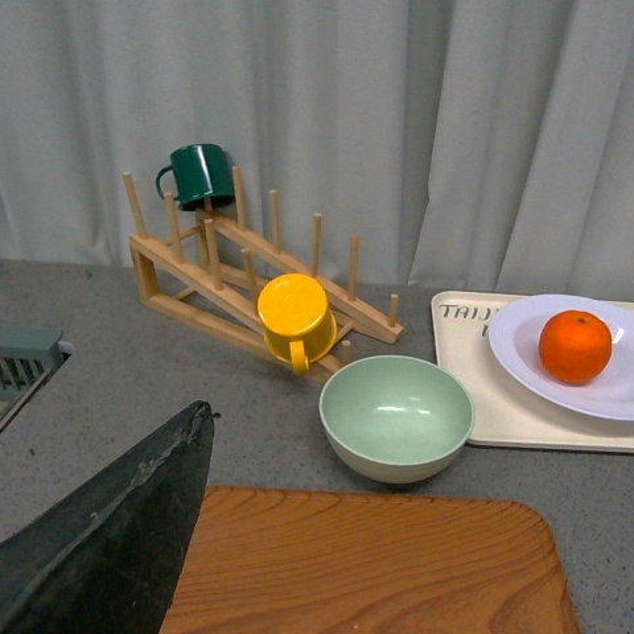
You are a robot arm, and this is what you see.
[request] Taking max over x of the image's centre point and the orange seen at x=573, y=346, which would be picked, the centre or the object?
[reply] the object
[request] Measuring x from the photo's centre, increasing to the right, is the orange seen at x=573, y=346's horizontal error negative or positive?
[reply] positive
